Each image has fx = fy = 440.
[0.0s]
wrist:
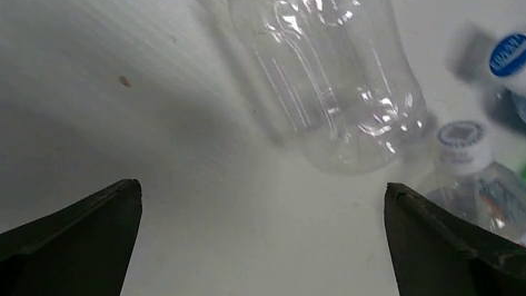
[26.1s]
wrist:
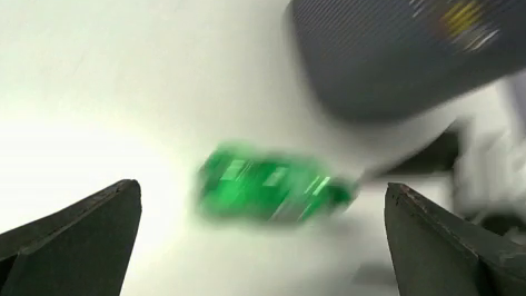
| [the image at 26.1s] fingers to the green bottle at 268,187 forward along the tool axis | 14.3 cm |
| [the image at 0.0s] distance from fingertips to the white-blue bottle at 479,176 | 14.5 cm |
